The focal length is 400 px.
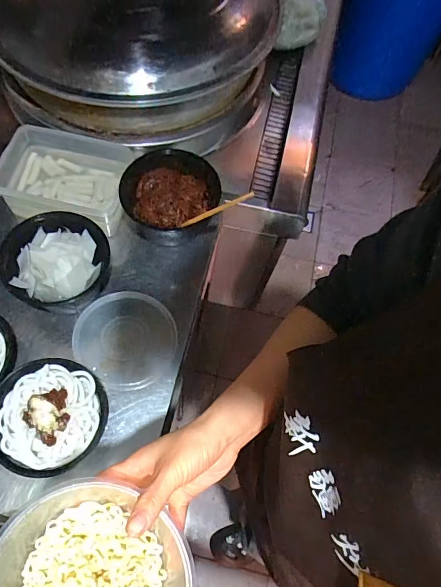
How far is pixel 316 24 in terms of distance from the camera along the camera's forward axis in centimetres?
116.5

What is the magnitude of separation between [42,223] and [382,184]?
6.719 feet

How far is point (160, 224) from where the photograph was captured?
705mm

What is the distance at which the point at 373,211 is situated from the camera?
2.205 metres

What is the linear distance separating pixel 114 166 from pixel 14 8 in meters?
0.367

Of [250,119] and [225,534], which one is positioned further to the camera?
[225,534]

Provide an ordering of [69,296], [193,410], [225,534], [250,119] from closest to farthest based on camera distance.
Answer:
[69,296] → [250,119] → [225,534] → [193,410]

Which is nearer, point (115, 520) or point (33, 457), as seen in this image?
point (115, 520)

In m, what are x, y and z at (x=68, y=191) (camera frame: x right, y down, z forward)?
(-0.292, -0.189, 0.753)

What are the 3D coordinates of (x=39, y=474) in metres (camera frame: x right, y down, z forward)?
(-0.251, 0.252, 0.496)

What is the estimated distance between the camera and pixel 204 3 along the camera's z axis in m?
0.865

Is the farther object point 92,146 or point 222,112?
point 222,112

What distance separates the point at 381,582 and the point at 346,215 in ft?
6.738

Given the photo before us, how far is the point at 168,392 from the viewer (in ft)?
2.042

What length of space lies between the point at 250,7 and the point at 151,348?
2.533 feet

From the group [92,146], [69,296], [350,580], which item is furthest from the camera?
[92,146]

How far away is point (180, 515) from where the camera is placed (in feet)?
1.190

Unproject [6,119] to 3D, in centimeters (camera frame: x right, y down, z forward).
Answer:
(-53.5, -42.4, 99.3)

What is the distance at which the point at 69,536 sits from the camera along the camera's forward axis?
0.327 metres

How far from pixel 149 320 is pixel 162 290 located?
0.064 metres

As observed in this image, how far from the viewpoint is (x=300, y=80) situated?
1174 mm

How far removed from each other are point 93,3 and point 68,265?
1.753ft

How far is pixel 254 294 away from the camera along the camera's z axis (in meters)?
1.192
